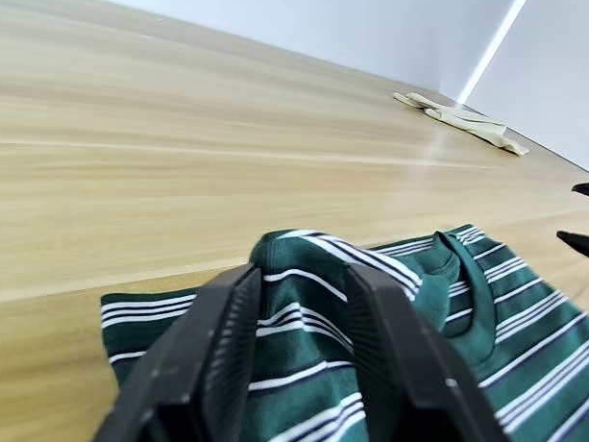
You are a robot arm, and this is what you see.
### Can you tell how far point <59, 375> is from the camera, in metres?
0.100

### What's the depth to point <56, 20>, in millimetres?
352

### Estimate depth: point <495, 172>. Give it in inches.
17.9

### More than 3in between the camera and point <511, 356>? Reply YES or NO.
YES

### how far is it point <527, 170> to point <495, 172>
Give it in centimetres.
14.0

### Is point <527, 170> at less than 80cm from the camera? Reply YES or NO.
YES

